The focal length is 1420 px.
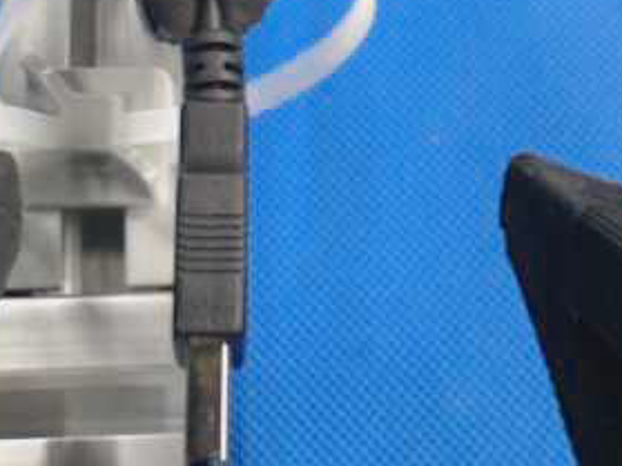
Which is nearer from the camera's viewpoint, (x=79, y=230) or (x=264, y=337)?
(x=79, y=230)

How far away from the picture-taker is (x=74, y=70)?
0.603ft

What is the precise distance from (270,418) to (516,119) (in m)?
0.061

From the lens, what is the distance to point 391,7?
9.05 inches

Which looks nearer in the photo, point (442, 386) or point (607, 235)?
point (607, 235)

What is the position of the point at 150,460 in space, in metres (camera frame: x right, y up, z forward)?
(-0.019, -0.027, 0.172)

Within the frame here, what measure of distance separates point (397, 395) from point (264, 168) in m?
0.040

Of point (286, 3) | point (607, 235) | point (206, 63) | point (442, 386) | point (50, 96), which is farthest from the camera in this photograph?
point (286, 3)

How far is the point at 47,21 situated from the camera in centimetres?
18.8

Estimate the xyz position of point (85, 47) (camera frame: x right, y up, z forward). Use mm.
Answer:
(-30, 25, 189)

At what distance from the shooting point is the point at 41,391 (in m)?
0.175

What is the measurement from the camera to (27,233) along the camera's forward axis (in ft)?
0.590

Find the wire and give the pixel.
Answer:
(212, 257)

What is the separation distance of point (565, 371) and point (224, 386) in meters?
0.034

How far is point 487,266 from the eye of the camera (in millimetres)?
213

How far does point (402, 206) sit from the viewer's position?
21.6 centimetres

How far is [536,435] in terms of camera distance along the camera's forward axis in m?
0.204

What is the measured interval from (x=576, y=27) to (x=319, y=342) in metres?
0.068
